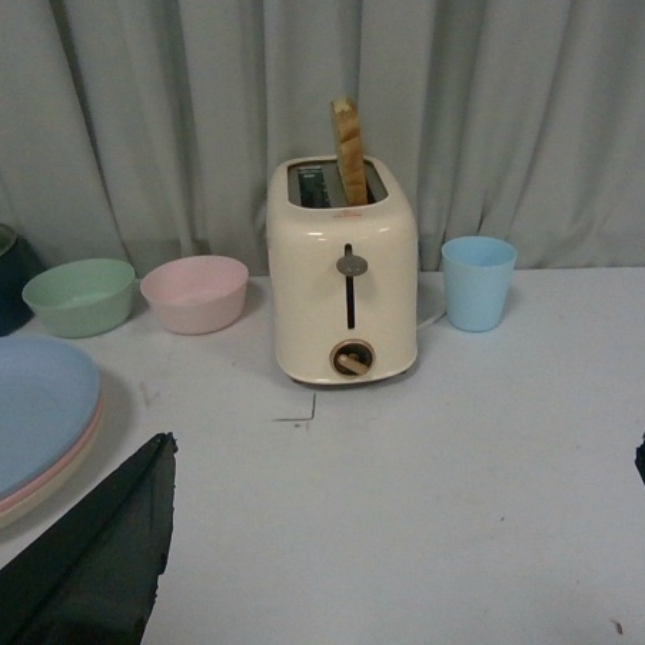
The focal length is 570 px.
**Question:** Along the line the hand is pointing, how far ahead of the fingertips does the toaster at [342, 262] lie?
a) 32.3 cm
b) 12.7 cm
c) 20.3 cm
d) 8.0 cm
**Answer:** a

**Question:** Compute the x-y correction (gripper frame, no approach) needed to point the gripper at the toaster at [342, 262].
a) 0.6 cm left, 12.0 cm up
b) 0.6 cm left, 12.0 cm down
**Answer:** b

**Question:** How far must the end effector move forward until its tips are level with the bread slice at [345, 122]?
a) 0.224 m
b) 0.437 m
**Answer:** b

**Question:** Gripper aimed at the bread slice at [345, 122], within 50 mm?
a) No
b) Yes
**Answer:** b

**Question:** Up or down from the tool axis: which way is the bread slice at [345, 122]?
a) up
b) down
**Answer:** b

